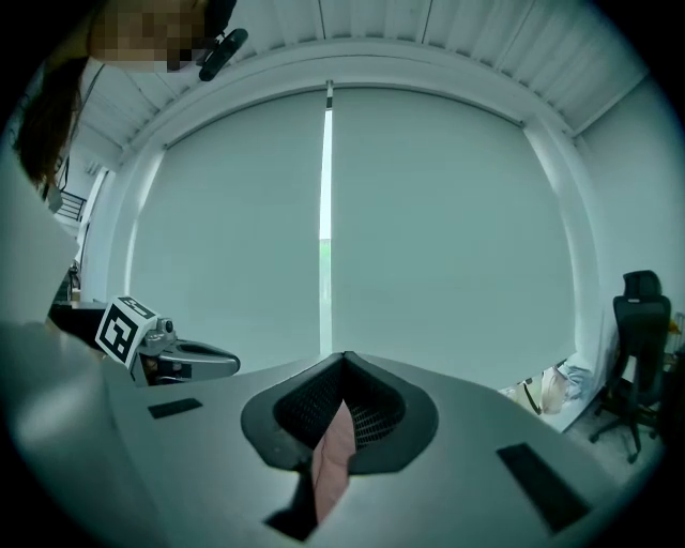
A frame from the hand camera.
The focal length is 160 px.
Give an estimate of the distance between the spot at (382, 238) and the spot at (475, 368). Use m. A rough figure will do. 0.71 m
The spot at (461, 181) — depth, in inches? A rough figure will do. 25 in
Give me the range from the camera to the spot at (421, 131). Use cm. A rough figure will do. 69 cm
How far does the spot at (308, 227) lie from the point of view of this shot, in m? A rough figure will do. 0.64 m
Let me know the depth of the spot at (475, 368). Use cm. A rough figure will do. 53 cm
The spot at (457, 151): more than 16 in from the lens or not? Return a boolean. true
